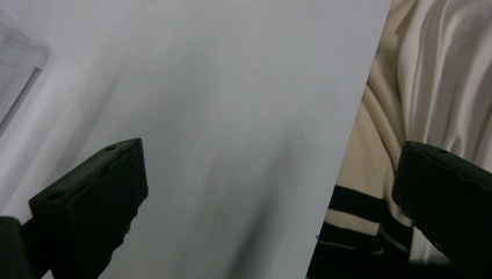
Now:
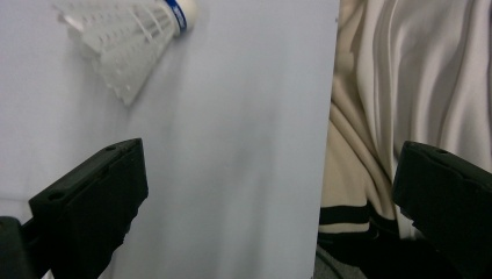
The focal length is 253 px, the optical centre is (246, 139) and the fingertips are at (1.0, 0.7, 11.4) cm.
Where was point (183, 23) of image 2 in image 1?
out of view
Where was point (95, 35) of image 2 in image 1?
out of view
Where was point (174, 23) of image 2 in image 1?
out of view
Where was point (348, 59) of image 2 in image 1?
[392, 40]
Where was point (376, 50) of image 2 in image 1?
[424, 33]
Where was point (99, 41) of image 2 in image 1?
out of view
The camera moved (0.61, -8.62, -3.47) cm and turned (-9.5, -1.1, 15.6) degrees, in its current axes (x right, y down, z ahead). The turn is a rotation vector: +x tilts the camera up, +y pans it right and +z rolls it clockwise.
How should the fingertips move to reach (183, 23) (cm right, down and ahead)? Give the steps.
In image 1: out of view, so can't triangulate
Depth by eye: about 16.7 cm
Right of the camera = (x - centre x) * depth / focal length = (183 - 246) * 16.7 / 253 = -4.2 cm
Down from the camera = (y - centre y) * depth / focal length = (23 - 139) * 16.7 / 253 = -7.7 cm
From the fingertips = (right, down, depth) - fingertips = (-4.2, -7.7, 16.7) - (1.0, 0.7, 11.4) = (-5.2, -8.4, 5.3) cm
If I closed now, would that point be between the fingertips? no
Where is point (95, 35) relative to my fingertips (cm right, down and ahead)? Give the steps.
In image 1: out of view, so can't triangulate
Depth by eye: about 12.6 cm
Right of the camera = (x - centre x) * depth / focal length = (95 - 246) * 12.6 / 253 = -7.5 cm
Down from the camera = (y - centre y) * depth / focal length = (35 - 139) * 12.6 / 253 = -5.2 cm
From the fingertips = (right, down, depth) - fingertips = (-7.5, -5.2, 12.6) - (1.0, 0.7, 11.4) = (-8.5, -5.9, 1.2) cm
If I closed now, would that point be between the fingertips? no
